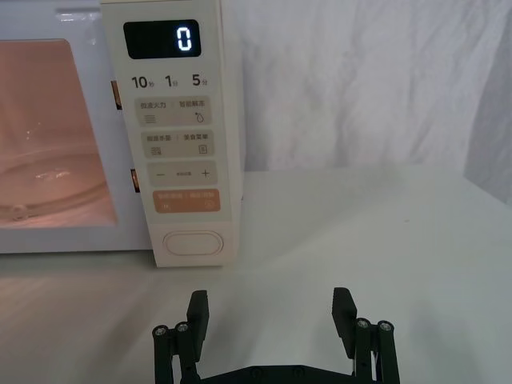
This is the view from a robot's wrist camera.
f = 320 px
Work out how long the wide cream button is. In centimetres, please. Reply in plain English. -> 5.6 cm end to end.
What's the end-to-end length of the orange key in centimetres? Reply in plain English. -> I make the orange key about 5.8 cm.
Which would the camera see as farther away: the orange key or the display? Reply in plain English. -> I think the orange key.
